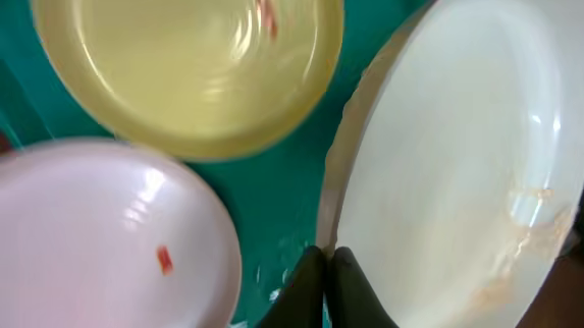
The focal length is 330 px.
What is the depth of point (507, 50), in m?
0.138
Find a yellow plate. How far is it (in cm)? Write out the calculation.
Pixel: (188, 53)
Edge pixels: (50, 61), (336, 61)
Size in pixels = 336 − 50 = 286 px
Physical size ≈ 18.6 cm
Distance = focal length × physical size ÷ size in pixels = 330 × 18.6 ÷ 286 = 21.5 cm
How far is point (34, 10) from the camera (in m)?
0.197
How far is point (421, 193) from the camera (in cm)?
13.7
